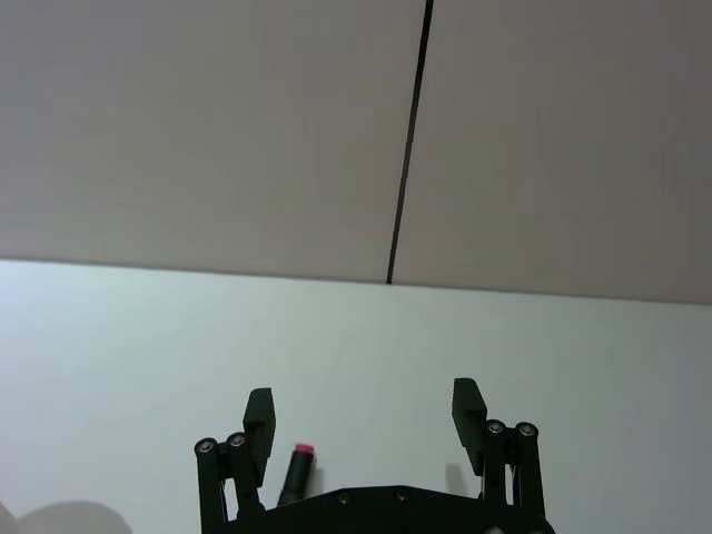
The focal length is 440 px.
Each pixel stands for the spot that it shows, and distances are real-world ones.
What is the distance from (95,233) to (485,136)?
36.8 centimetres

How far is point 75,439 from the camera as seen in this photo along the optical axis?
0.319 m

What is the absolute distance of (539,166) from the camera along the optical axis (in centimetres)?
36.8

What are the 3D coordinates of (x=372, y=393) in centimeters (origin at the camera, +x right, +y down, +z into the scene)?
(1.2, 10.8, 37.3)

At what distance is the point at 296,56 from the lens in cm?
31.3

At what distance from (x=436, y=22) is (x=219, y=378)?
12.60 inches

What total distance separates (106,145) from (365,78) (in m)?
0.220

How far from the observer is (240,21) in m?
0.299

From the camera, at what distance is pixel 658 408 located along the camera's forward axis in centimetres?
39.1

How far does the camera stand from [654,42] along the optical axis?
0.307m

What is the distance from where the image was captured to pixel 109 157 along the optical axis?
366 millimetres

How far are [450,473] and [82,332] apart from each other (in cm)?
32.9

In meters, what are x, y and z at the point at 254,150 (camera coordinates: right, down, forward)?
(-0.086, -0.097, 0.362)

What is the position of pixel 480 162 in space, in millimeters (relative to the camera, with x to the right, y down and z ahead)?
(102, -88, 367)

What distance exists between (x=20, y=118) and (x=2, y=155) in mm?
44

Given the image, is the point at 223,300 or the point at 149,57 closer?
the point at 149,57

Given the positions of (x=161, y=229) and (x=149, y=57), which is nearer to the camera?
(x=149, y=57)

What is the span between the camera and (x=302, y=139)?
356 millimetres

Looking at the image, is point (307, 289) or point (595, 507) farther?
point (307, 289)

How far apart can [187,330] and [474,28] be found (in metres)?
0.334

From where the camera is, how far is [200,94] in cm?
33.1
